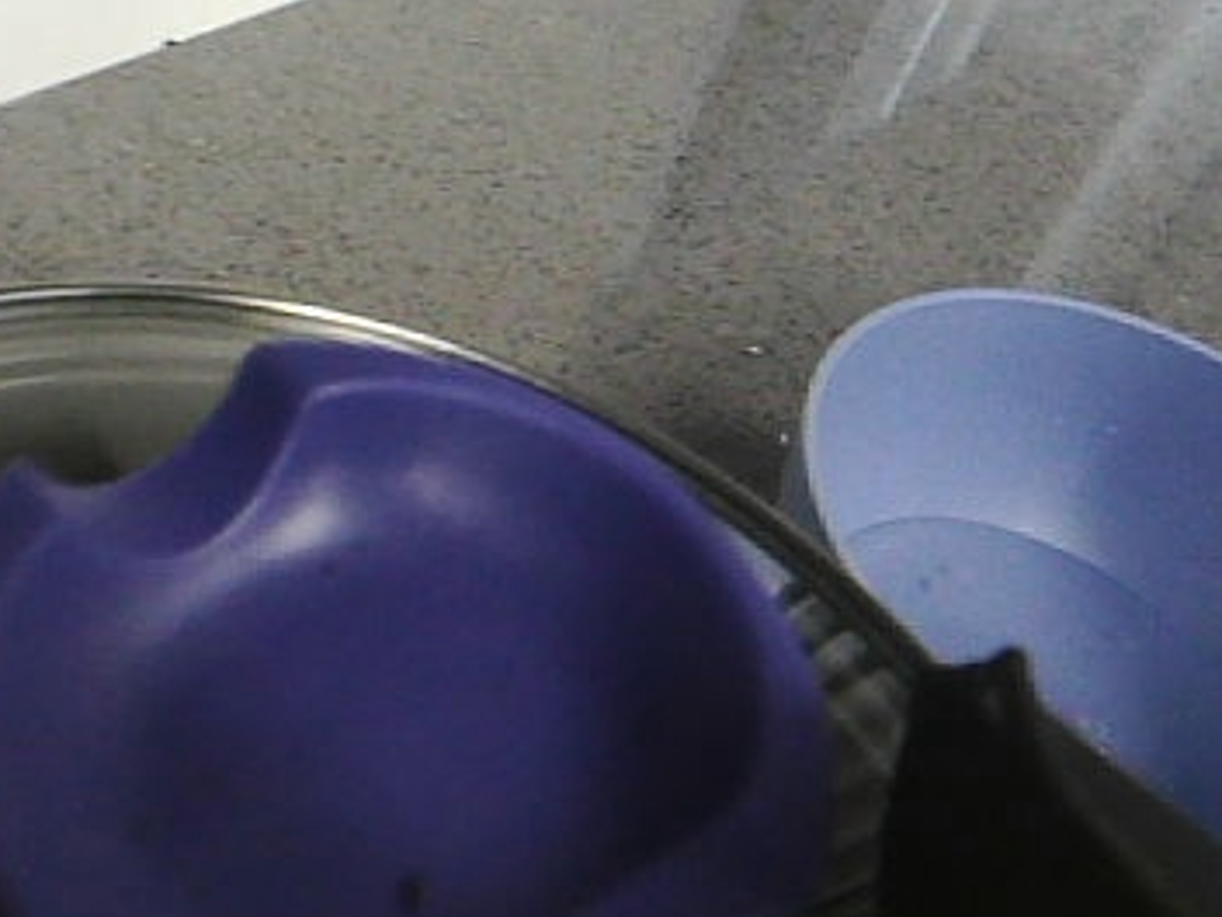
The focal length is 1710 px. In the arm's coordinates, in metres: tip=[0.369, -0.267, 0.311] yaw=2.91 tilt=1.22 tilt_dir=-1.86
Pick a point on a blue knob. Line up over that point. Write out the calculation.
Blue knob: pixel (380, 741)
Spot straight below the gripper: (390, 780)
Gap right in the picture ≈ -0.001 m
Gap up in the picture ≈ 0.003 m
Picture right, in the arm's axes = (cos(yaw), sin(yaw)) = (cos(2.91), sin(2.91)) = (-0.973, 0.230)
Picture up, in the arm's axes = (-sin(yaw), cos(yaw)) = (-0.230, -0.973)
Move = gap right * picture right + gap up * picture up = -0.001 * (-0.973, 0.230) + 0.003 * (-0.230, -0.973) = (0.000, -0.003) m
Target = tip + move = (0.369, -0.267) + (0.000, -0.003) = (0.369, -0.270) m
Distance to move = sqrt(0.000^2 + (-0.003)^2) = 0.003 m
Lined up before moving (within 0.02 m)? 0.003 < 0.02, so yes
